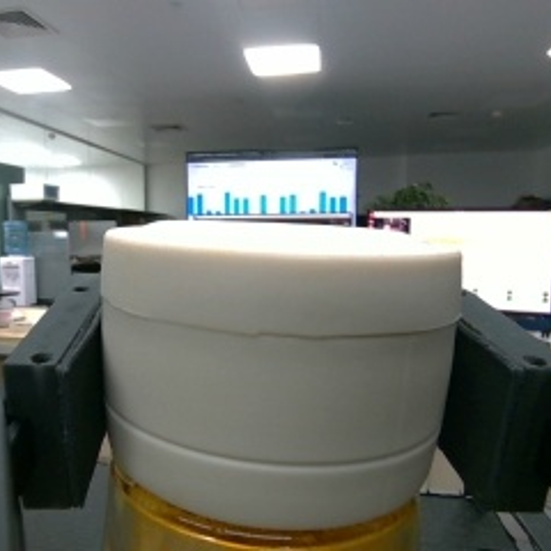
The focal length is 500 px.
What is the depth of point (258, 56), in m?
3.548
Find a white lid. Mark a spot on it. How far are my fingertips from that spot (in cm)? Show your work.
Where the fingertips would meet: at (254, 305), depth: about 11.2 cm
White lid: at (281, 354), depth: about 6.3 cm
Forward = object depth - fingertip depth = 6.3 - 11.2 = -4.9 cm
Right of the fingertips: about -0.1 cm
Down from the fingertips: about 0.3 cm
Distance = sqrt(forward^2 + right^2 + down^2) = sqrt((-4.9)^2 + (-0.1)^2 + 0.3^2) = 4.9 cm
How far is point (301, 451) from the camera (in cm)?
6.6
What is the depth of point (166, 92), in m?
4.279
